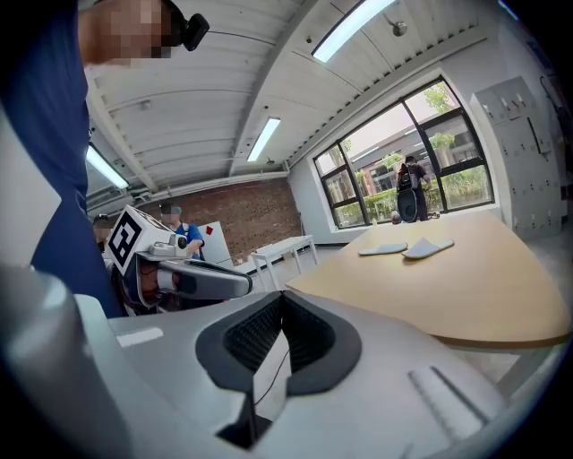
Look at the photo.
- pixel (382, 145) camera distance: 2.08 metres
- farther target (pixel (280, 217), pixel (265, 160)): pixel (280, 217)
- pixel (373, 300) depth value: 0.33 metres
